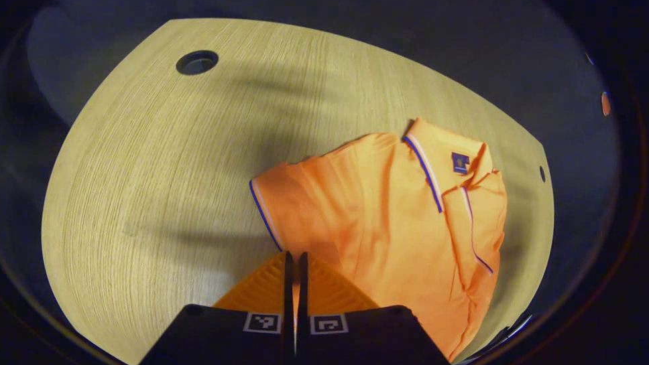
Please tell me the depth of pixel x=229, y=39 as seen from the camera. No need to be exact.
Pixel x=229, y=39 sits about 224mm away.
Please tell me the depth of pixel x=304, y=64 as seen from the camera. No need to be exact.
Pixel x=304, y=64 sits about 240mm away.
Please tell me the depth of pixel x=306, y=54 as seen from the camera. No need to be exact.
Pixel x=306, y=54 sits about 248mm away.
Please tell me the depth of pixel x=206, y=268 as seen from the camera. No need to be exact.
Pixel x=206, y=268 sits about 147mm away.
Please tell me the depth of pixel x=410, y=228 as seen from the camera. No need to be exact.
Pixel x=410, y=228 sits about 202mm away.
